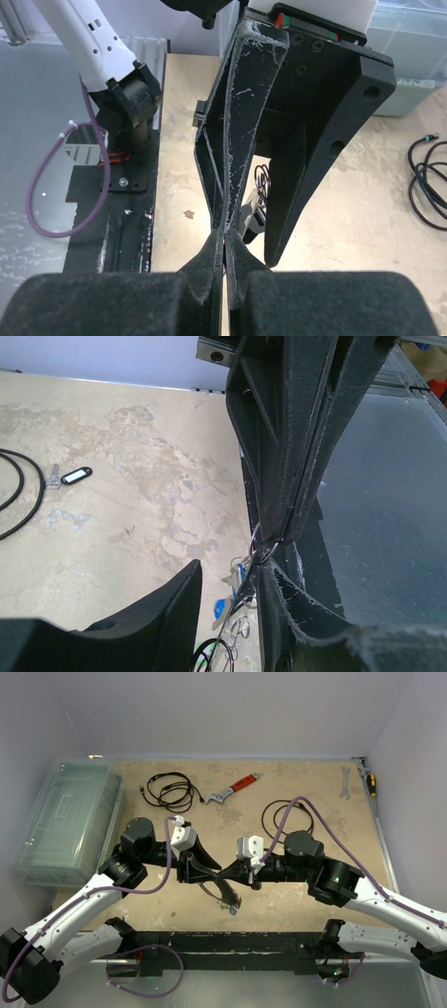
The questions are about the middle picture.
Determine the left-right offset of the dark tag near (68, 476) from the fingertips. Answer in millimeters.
269 mm left.

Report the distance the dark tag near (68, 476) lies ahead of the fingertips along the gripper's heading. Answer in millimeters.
276 mm.

